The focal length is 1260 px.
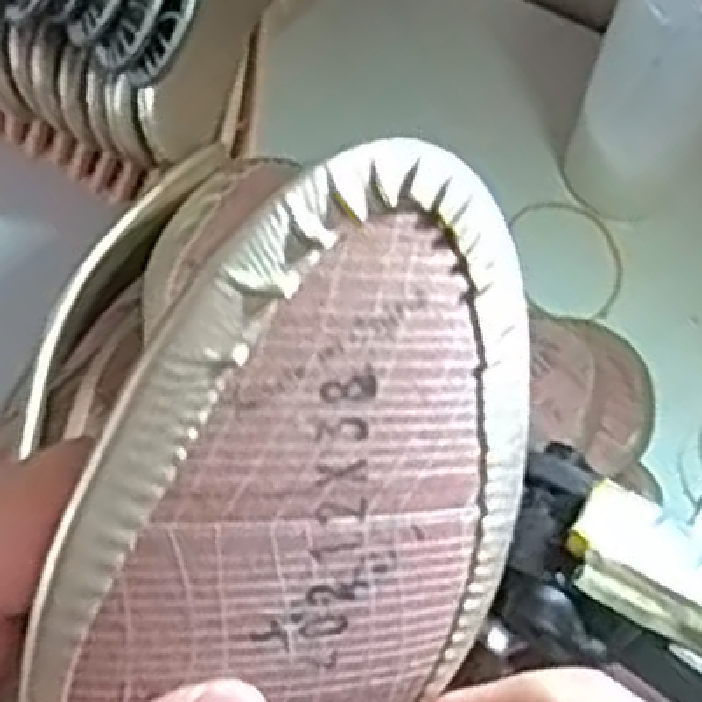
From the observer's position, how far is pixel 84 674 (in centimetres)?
20.2

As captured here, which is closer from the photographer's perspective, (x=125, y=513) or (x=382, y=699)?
(x=125, y=513)

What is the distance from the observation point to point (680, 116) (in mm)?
535

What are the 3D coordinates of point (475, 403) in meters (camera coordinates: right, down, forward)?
(0.021, 0.009, 0.212)

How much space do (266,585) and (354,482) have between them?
0.022 metres

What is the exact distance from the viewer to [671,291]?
1.924 ft

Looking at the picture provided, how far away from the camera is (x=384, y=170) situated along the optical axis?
196mm

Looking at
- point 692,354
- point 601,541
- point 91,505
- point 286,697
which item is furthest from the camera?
point 692,354

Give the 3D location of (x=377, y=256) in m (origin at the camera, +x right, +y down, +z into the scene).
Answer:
(0.004, -0.015, 0.198)

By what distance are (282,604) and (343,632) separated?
0.55 inches

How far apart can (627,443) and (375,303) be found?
322 millimetres

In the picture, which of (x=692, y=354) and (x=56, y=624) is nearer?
(x=56, y=624)

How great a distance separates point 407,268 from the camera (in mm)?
201

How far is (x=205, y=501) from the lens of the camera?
7.77 inches

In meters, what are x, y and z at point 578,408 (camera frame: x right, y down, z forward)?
(0.088, 0.022, 0.486)

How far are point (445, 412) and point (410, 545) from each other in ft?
0.079

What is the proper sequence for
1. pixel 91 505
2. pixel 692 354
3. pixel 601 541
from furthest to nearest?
pixel 692 354 > pixel 601 541 > pixel 91 505

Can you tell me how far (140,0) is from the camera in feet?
1.419

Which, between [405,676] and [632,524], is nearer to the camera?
[405,676]

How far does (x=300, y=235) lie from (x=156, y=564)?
56 mm

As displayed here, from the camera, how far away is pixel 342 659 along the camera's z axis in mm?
218

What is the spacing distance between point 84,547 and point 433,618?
65 millimetres

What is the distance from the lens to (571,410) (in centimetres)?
48.2
